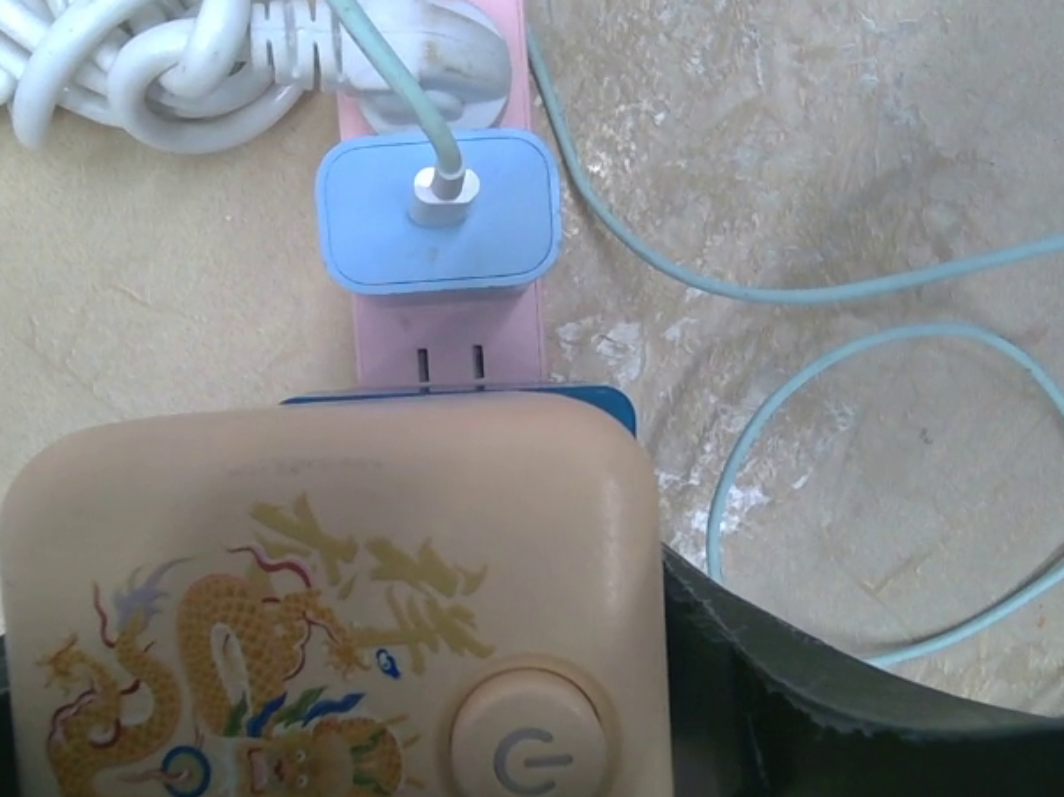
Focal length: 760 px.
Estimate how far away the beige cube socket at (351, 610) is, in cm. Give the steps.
Real span ≈ 5.7 cm
Opposite edges: (4, 610), (664, 610)
Span in pixels = 664 − 4 = 660 px
Distance from the camera = focal length × real span / span in pixels = 760 × 5.7 / 660 = 6.6 cm
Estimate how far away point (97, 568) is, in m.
0.062
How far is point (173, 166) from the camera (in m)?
0.199
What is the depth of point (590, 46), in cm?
19.7
